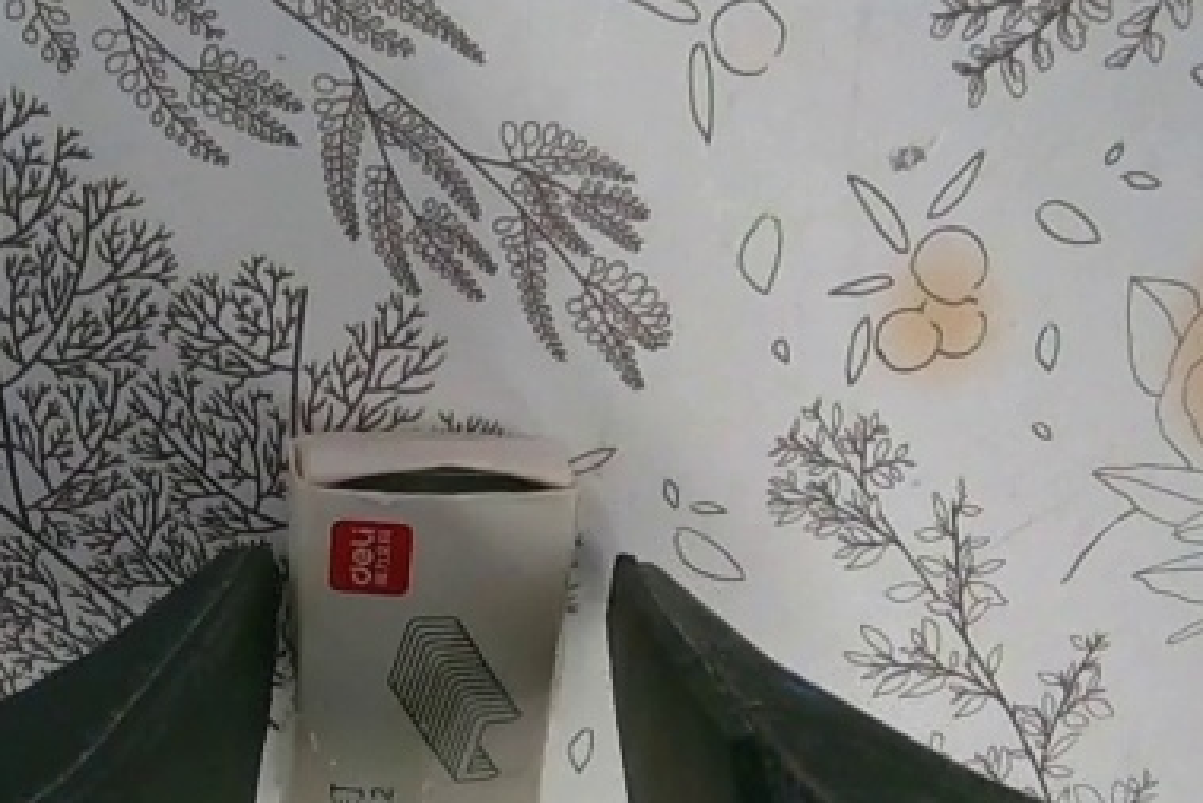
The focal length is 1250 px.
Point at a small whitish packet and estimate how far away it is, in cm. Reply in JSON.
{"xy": [430, 553], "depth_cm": 13.3}
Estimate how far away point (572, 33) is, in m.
0.132
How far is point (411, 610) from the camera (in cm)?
13.5
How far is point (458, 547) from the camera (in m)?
0.133
